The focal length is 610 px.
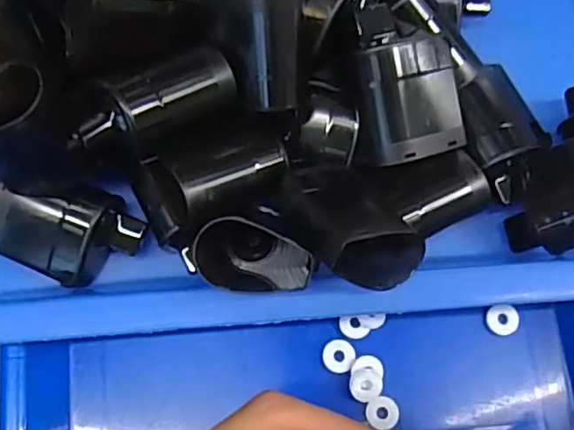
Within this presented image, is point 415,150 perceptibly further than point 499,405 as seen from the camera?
No

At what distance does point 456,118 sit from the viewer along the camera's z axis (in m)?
0.223

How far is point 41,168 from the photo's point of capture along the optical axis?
0.722 ft

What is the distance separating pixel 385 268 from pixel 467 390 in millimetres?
93

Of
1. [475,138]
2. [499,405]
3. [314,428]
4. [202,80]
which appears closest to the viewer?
[314,428]

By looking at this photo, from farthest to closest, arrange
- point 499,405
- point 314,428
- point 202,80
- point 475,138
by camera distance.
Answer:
point 499,405 → point 475,138 → point 202,80 → point 314,428

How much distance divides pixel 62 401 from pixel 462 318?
17.2 centimetres

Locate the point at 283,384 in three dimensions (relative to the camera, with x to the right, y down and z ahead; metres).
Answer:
(-0.002, 0.073, 0.260)

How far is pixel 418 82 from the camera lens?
0.220 meters

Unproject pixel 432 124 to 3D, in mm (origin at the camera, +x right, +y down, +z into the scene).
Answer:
(52, -33, 221)

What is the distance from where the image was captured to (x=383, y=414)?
0.825 feet

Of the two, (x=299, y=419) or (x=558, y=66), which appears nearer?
(x=299, y=419)

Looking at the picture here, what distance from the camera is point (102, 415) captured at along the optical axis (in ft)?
0.828

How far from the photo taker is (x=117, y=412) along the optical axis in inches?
10.02

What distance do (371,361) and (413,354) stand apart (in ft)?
0.071

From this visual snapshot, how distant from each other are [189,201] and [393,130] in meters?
0.077

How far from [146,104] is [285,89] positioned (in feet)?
0.168

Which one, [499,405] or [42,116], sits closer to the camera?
[42,116]

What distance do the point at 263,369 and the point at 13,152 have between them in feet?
0.442

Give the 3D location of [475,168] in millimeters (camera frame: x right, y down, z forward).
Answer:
(70, -18, 230)

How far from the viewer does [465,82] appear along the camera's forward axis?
23.6 cm

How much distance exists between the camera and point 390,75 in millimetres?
217

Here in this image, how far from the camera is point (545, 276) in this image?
25.4 cm
